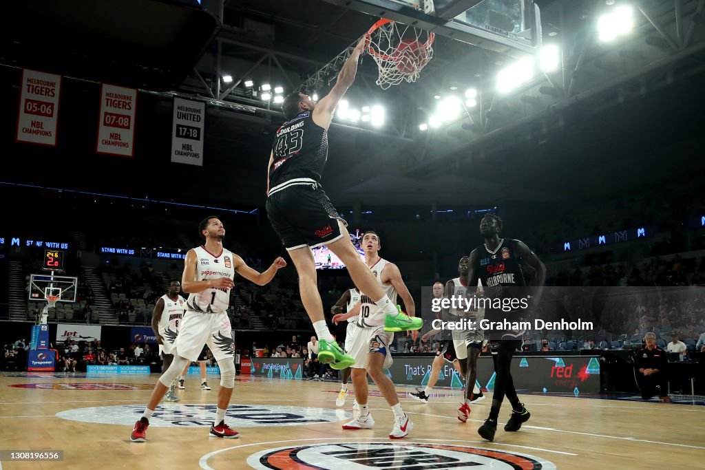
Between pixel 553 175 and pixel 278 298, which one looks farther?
pixel 278 298

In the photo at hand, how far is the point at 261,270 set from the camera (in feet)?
119

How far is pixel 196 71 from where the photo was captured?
17.1 meters

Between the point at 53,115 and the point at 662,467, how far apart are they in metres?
15.7

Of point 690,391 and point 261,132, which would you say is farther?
point 261,132

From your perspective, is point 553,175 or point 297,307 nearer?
point 553,175

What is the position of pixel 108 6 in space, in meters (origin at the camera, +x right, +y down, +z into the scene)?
(-5.42, -5.08, 12.88)

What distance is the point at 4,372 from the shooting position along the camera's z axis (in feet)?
69.5

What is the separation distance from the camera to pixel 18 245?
105ft

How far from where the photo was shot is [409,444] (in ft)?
16.4

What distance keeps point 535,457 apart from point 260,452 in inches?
82.5

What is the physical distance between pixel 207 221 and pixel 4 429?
9.00 ft

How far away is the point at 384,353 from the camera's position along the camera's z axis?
6.33 meters

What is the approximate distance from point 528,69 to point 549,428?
12.7m

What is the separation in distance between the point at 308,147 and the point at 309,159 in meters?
0.10

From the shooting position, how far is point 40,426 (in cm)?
586

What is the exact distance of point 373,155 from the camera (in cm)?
2544

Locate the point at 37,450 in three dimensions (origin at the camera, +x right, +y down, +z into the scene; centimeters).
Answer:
(-239, 163, 440)

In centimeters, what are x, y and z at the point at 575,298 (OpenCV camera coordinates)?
(841, 242, 2191)

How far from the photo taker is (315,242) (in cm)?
430

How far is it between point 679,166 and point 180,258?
2742 cm

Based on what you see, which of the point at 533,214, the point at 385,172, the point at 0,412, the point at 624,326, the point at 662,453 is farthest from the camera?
the point at 533,214

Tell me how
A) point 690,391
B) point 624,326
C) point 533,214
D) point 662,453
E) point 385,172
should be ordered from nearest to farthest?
point 662,453, point 690,391, point 624,326, point 385,172, point 533,214
